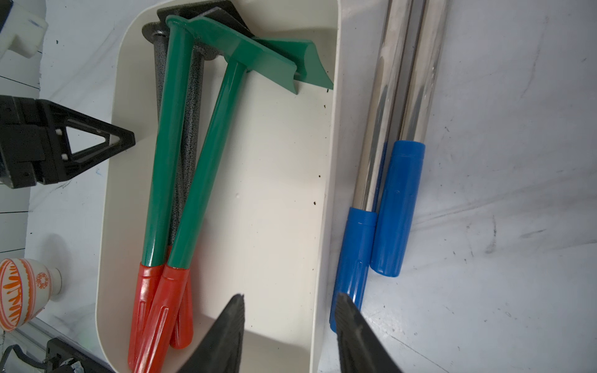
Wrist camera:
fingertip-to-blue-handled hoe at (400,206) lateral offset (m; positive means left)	-0.093
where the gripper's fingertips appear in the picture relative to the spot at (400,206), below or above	below
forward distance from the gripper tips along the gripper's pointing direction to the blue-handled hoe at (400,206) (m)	0.093
